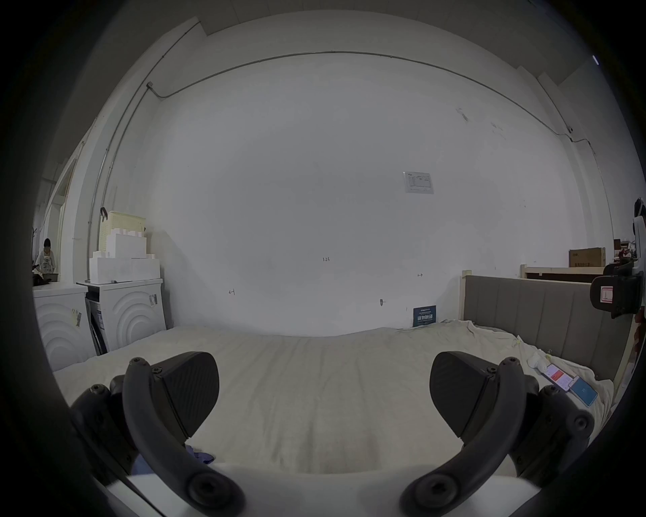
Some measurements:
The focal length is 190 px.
[request] Estimate the camera's range to the point at x=447, y=272. Give it in mm. Reply in plain English.
[reply] The depth is 1122 millimetres.
[request] Can you tell me which is farther away, the point at x=453, y=373 or the point at x=359, y=219? Reply in plain English.
[reply] I'd go with the point at x=359, y=219.
[request] Tell which is farther away: the point at x=327, y=423 or the point at x=416, y=265. Reply in plain English.
[reply] Looks like the point at x=416, y=265.
[request] Judging from the image, how far is the point at x=447, y=272 from the point at x=327, y=423 (mm)? Reply in plain English.
[reply] 1168 millimetres
[request] How far is the point at x=247, y=202 from me, looking through this camera (mm)? Reply in plain English.
[reply] About 1183 millimetres from the camera.
[request] Please tell me the depth of the point at x=306, y=338 as seen from the camera. Give it in mm. Reply in plain English.
[reply] Close to 1038 millimetres.
[request] Please determine how far apart the point at x=247, y=202 and the point at x=453, y=373 are. Give it in mm. Reply in plain English.
[reply] They're about 1328 millimetres apart.
